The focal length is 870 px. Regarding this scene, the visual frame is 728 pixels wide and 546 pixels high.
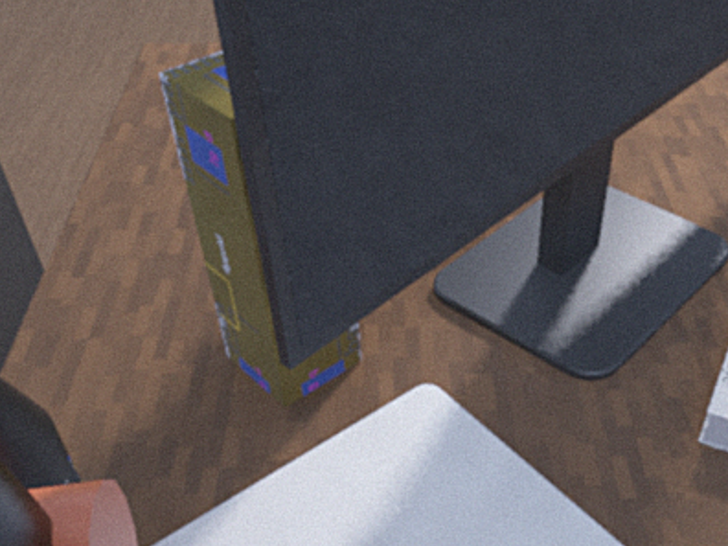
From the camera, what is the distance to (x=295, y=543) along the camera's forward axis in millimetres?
522

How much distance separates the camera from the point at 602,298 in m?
0.665

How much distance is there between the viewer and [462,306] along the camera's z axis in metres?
0.669

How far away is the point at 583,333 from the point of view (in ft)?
2.084

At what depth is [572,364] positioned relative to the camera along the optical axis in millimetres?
611

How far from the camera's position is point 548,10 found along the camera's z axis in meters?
0.502

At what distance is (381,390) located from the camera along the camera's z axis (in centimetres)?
61.8

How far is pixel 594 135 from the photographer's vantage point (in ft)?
1.993

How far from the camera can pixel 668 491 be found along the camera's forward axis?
0.529m
